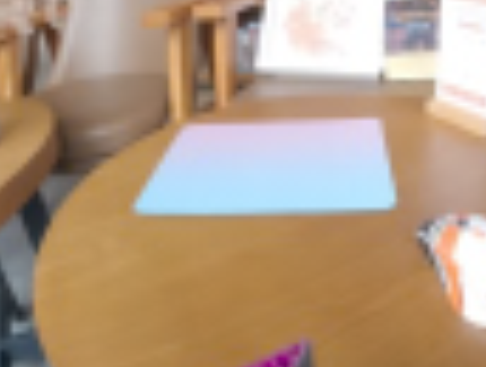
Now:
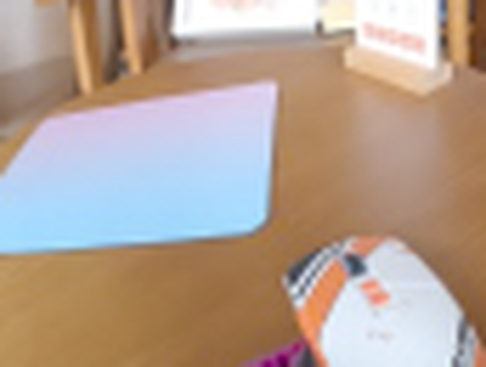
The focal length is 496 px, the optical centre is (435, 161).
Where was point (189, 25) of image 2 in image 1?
[270, 61]
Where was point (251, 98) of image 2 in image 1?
[364, 128]
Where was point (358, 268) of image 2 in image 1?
[465, 223]
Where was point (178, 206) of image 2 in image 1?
[331, 192]
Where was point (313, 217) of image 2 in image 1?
[425, 204]
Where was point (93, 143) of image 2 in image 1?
[242, 147]
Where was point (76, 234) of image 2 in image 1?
[253, 204]
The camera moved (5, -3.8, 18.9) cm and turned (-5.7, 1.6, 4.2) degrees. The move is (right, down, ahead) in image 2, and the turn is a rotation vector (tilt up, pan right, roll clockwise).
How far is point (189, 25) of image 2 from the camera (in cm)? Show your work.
Match in image 1: (270, 61)
Lens distortion: too large to triangulate
Estimated depth ≈ 85.2 cm
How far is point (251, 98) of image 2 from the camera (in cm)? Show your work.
Match in image 1: (364, 128)
Lens distortion: too large to triangulate
Estimated depth ≈ 40.9 cm
